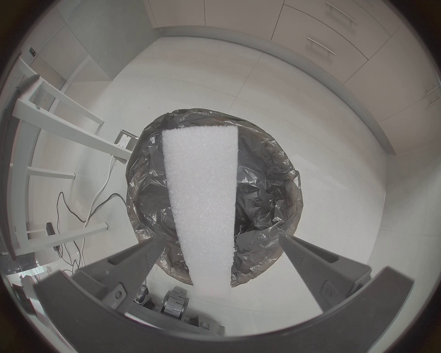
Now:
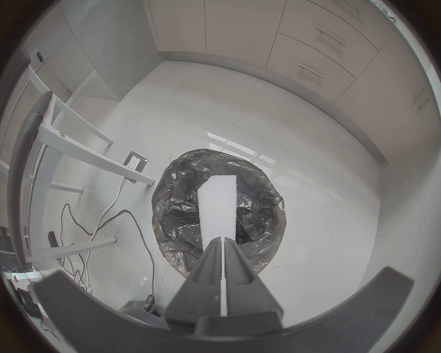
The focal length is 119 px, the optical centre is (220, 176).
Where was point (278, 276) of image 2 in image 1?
[280, 266]
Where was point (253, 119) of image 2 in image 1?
[257, 92]
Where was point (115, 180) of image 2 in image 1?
[105, 162]
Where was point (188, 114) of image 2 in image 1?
[184, 87]
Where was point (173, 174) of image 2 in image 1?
[151, 138]
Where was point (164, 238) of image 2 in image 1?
[139, 224]
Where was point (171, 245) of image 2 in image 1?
[148, 232]
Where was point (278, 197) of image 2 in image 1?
[293, 171]
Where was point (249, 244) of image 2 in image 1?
[253, 234]
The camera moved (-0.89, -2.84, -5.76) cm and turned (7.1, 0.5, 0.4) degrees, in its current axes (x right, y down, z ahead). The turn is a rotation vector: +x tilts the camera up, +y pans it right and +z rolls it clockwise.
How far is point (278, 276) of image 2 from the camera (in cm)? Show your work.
Same point in image 1: (280, 266)
Lens distortion: too large to triangulate
Depth by eye ~ 37.3 cm
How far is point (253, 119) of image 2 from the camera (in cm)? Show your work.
Same point in image 1: (257, 92)
Lens distortion: too large to triangulate
Depth by eye ~ 53.5 cm
